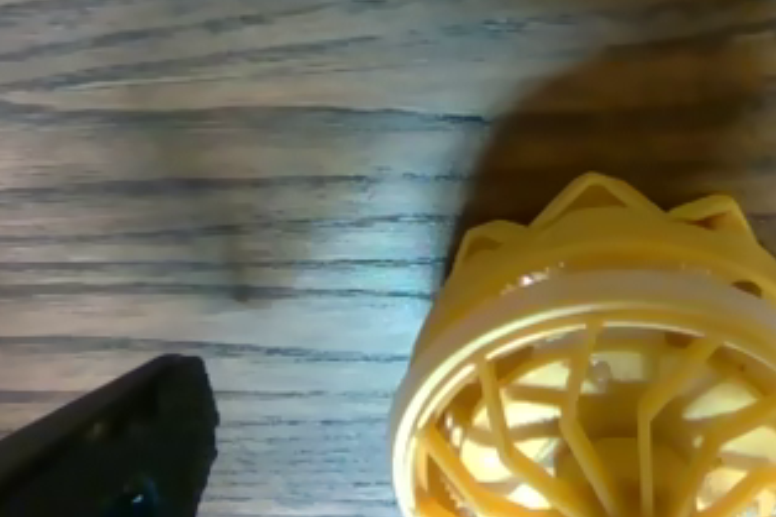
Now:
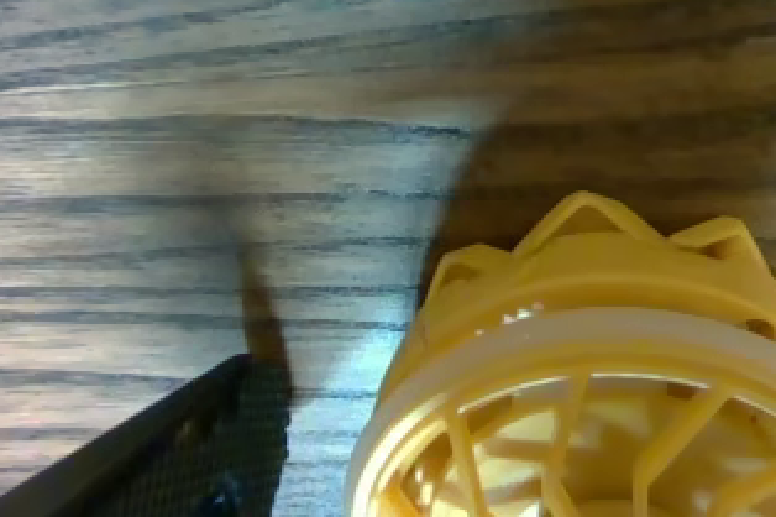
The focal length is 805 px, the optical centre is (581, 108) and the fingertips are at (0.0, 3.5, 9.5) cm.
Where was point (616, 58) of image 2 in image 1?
[620, 54]
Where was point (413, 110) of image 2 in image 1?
[441, 100]
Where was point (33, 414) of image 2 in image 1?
[96, 377]
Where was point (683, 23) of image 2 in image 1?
[679, 23]
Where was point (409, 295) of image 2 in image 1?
[435, 266]
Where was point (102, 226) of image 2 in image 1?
[163, 206]
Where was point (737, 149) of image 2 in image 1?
[728, 134]
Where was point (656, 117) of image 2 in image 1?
[655, 106]
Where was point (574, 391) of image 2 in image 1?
[587, 341]
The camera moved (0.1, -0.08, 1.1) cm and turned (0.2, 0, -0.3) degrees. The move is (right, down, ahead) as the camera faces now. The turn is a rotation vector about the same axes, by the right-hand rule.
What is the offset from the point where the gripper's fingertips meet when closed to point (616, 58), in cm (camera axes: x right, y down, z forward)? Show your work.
In image 1: (620, 54)
Lens distortion: small
Without the rotation = (620, 54) rotated by (-0.2, 0, 0.3) degrees = (620, 57)
Disparity in x = 620 - 616 = 4 px, too small to triangulate
Depth: about 8.1 cm
Right of the camera = (x - centre x) * depth / focal length = (616 - 581) * 8.1 / 805 = 0.4 cm
Down from the camera = (y - centre y) * depth / focal length = (58 - 108) * 8.1 / 805 = -0.5 cm
From the fingertips = (right, down, depth) - fingertips = (0.4, -0.5, 8.1) - (0.0, 3.5, 9.5) = (0.4, -4.0, -1.4) cm
Would closing now pinch that exact spot? no
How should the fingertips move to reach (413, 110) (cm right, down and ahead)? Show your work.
In image 1: (441, 100)
Lens distortion: small
Without the rotation = (441, 100) rotated by (-0.2, 0, 0.3) degrees = (441, 102)
Disparity in x = 441 - 413 = 28 px
Pixels from centre = 441 - 581 = -140 px
Depth = (focal length * move right - pixels from centre * move ahead) / disparity = (805 * 0.1 - (-140) * 1.1) / 28 = (80.5 - (-154)) / 28 = 234.5 / 28 = 8.4 cm
Right of the camera = (x - centre x) * depth / focal length = (413 - 581) * 8.4 / 805 = -1.8 cm
Down from the camera = (y - centre y) * depth / focal length = (110 - 108) * 8.4 / 805 = 0.0 cm
From the fingertips = (right, down, depth) - fingertips = (-1.8, 0.0, 8.4) - (0.0, 3.5, 9.5) = (-1.8, -3.5, -1.1) cm
Would closing now pinch that exact spot? no
